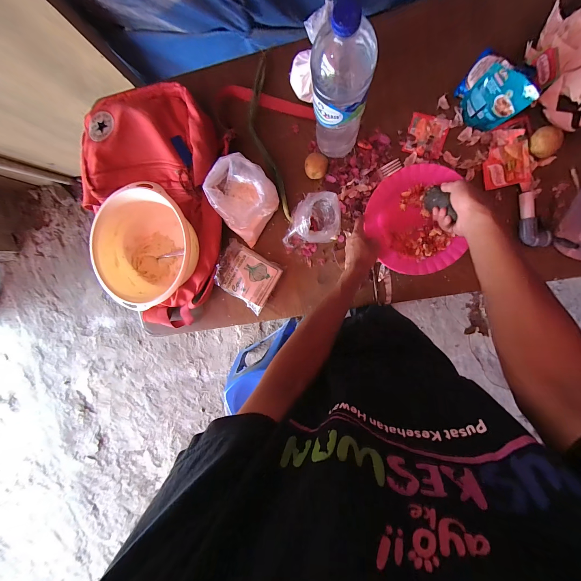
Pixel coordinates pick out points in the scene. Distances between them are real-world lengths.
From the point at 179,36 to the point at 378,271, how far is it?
0.919 meters

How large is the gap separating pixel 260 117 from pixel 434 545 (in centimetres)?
70.5

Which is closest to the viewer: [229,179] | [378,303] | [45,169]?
[229,179]

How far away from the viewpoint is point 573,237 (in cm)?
54.3

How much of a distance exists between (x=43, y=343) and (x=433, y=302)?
2295 mm

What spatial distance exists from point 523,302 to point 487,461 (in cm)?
19.3

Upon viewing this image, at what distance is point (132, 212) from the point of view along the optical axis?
60.2 centimetres

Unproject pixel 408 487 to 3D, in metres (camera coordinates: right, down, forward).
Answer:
(0.088, 0.147, 0.196)

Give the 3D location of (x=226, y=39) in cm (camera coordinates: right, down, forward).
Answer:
(-19.2, -75.1, 78.5)

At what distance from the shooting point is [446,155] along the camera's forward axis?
56.2cm

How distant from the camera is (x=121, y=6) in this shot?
0.691 m

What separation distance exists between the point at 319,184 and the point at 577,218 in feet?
1.759

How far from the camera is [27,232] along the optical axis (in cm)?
157.4

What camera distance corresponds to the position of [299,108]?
1.981 feet

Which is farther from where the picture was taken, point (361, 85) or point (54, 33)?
point (54, 33)

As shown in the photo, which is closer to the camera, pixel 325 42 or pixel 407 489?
pixel 407 489

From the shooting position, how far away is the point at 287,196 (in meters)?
0.613

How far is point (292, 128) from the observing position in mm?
606

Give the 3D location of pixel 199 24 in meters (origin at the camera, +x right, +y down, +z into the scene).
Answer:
(-0.255, -0.747, 0.739)

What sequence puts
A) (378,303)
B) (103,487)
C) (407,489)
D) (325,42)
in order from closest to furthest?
(407,489) → (325,42) → (378,303) → (103,487)

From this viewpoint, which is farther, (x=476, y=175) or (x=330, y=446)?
(x=476, y=175)

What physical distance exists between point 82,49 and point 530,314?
1163mm

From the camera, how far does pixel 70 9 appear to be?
2.175 feet
